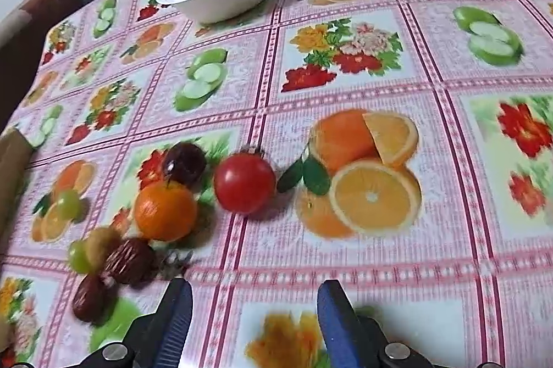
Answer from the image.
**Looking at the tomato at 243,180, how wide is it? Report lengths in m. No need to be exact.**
about 0.03 metres

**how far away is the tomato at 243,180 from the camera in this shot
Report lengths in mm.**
about 169 millimetres

